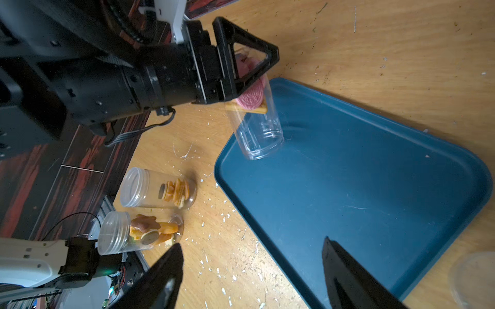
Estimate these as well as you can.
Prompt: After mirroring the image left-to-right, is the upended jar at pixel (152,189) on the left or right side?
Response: right

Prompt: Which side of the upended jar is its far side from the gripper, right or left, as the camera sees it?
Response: left

